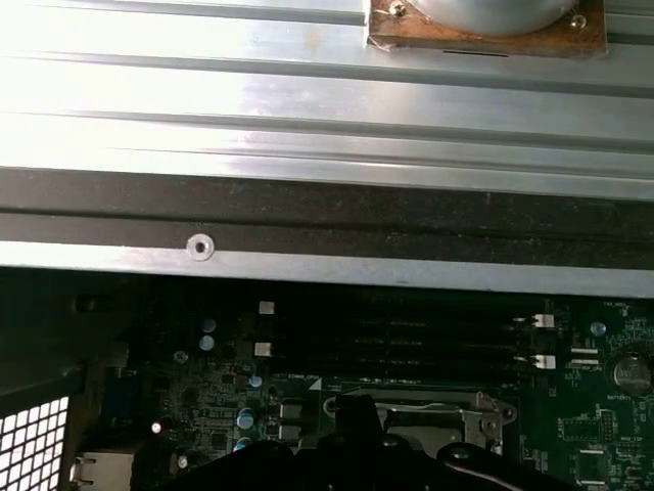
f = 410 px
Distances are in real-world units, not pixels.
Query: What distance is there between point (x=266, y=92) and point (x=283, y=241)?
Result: 8.5 inches
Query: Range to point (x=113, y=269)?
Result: 2.9 inches
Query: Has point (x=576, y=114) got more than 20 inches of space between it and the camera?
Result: no
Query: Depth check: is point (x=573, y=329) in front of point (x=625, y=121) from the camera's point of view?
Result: yes
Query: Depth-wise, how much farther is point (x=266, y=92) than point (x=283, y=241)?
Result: 7.4 inches
